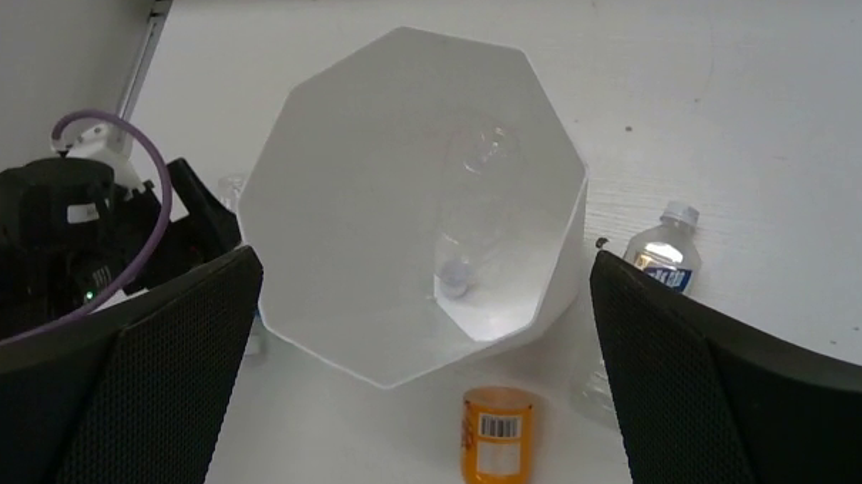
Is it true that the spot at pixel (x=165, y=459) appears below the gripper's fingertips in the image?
yes
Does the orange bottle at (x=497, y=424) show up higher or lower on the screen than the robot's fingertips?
lower
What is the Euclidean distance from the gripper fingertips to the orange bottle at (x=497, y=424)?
about 38.1 cm
